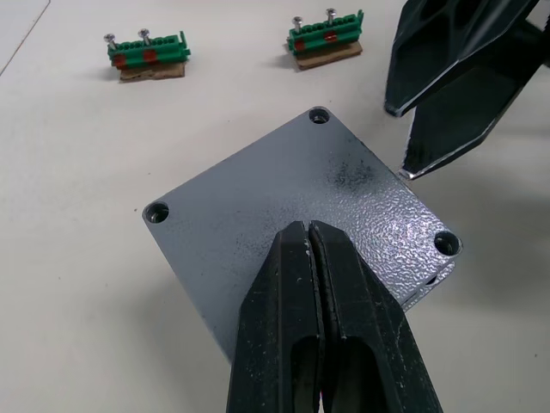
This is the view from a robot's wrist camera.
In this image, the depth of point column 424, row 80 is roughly 3.8 inches.
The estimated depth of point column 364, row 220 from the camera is 4.2 inches.
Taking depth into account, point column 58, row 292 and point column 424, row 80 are 6.7 inches apart.
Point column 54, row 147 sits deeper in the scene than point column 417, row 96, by 3.7 inches.
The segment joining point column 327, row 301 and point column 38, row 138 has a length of 8.1 inches.
